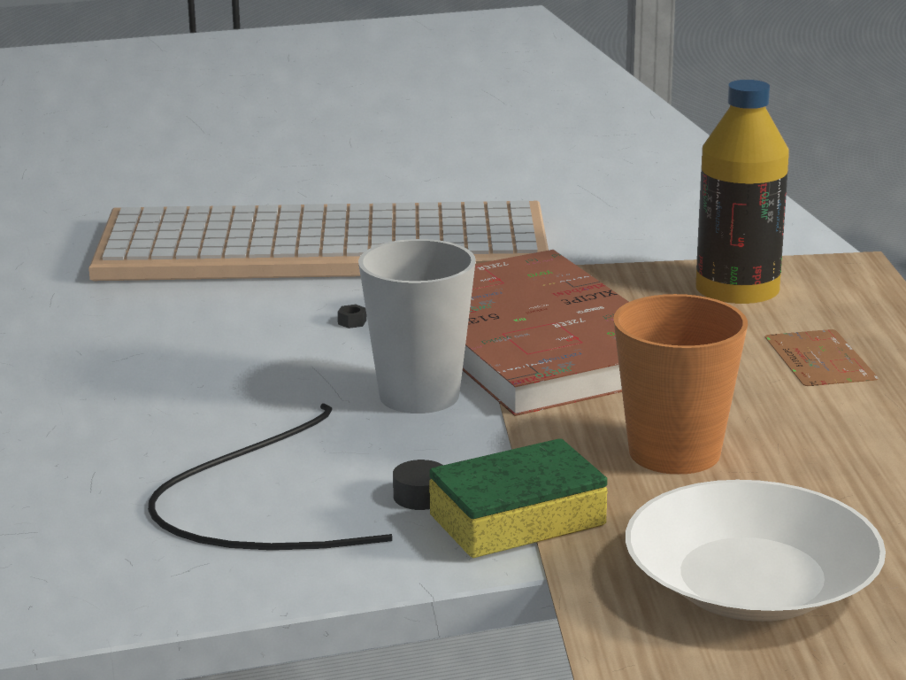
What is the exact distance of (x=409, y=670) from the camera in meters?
2.41

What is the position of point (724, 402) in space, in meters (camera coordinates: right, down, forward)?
(0.167, 0.038, 1.175)

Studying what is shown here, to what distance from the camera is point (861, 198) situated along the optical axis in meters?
3.97

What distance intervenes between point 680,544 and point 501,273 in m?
0.39

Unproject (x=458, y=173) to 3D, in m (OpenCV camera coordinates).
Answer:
(0.005, -0.149, 1.713)

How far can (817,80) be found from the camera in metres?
4.75

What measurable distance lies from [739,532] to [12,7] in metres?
4.71

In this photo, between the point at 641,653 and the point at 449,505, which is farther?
the point at 449,505

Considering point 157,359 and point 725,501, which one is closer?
point 725,501

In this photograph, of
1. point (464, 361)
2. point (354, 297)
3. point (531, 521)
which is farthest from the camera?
point (354, 297)

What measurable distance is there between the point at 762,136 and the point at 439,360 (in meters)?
0.32

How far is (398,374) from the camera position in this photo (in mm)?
1262

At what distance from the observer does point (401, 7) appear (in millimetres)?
5433

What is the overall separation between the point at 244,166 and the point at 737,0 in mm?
3955

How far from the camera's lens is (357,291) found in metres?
1.47

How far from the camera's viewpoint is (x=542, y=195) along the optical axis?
166.0 centimetres

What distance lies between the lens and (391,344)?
1.25 metres
